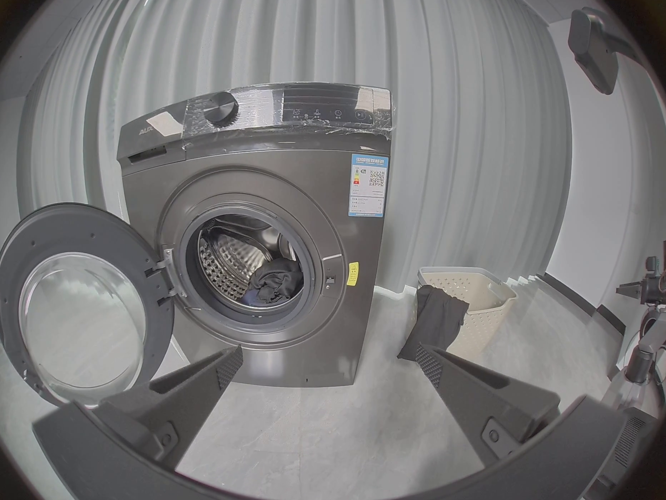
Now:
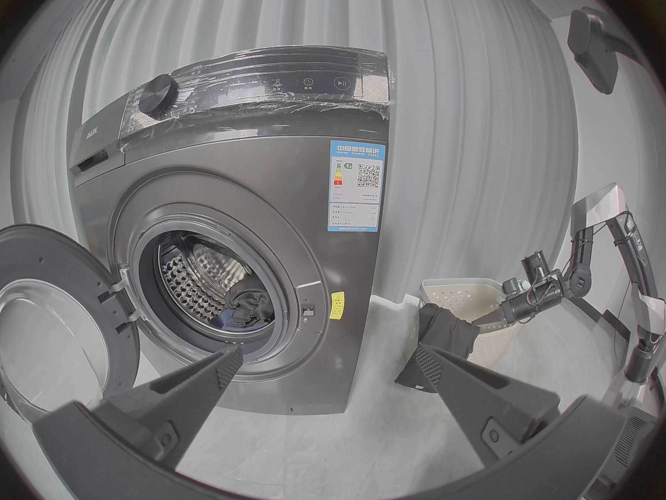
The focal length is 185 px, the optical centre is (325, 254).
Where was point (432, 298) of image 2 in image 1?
[428, 281]
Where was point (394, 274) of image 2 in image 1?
[395, 266]
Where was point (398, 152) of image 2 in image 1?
[398, 154]
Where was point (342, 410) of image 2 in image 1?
[351, 382]
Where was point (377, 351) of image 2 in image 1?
[380, 333]
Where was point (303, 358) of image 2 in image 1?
[323, 323]
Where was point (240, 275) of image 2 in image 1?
[258, 263]
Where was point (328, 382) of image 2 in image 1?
[341, 348]
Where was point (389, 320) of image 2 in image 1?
[391, 308]
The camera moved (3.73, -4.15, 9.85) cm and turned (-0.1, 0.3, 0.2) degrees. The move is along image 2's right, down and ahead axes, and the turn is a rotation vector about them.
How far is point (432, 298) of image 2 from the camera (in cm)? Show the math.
Match in image 1: (428, 281)
Lens distortion: too large to triangulate
Depth by eye: about 63.8 cm
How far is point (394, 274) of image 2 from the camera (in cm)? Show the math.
Match in image 1: (395, 266)
Lens distortion: small
Corrected for the turn = (395, 266) rotated by (0.1, -0.3, -0.2) degrees = (394, 265)
Disparity in y = 265 - 274 = -9 px, too small to triangulate
Depth by eye: about 97.5 cm
